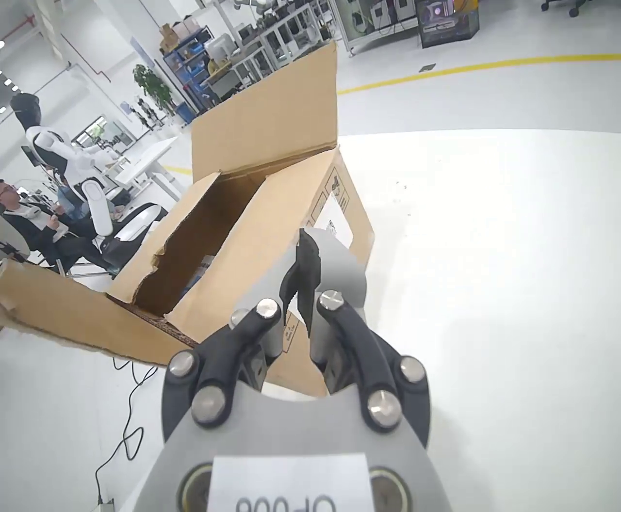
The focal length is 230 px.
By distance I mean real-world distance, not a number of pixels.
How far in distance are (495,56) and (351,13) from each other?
2212mm

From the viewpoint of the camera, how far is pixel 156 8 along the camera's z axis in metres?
3.88

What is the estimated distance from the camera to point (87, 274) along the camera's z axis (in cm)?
219.0

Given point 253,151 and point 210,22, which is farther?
point 210,22

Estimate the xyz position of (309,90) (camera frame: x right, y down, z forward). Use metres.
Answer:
(0.010, -0.189, 0.269)

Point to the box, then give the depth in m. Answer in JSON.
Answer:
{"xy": [272, 204], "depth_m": 0.258}

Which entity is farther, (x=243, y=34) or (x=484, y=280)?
(x=243, y=34)

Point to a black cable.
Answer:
(127, 427)

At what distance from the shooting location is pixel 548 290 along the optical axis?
0.21m

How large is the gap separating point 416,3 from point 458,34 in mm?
507

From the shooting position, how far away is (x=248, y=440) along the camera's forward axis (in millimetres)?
52

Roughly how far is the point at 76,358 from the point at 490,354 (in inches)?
102.20

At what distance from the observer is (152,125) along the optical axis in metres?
5.24

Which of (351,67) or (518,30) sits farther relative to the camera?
(351,67)

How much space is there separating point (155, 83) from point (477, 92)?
5952 millimetres

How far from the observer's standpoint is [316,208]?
224 millimetres

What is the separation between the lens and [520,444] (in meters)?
0.16

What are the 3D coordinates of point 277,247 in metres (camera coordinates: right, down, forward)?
(-0.020, -0.002, 0.203)

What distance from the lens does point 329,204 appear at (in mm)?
241
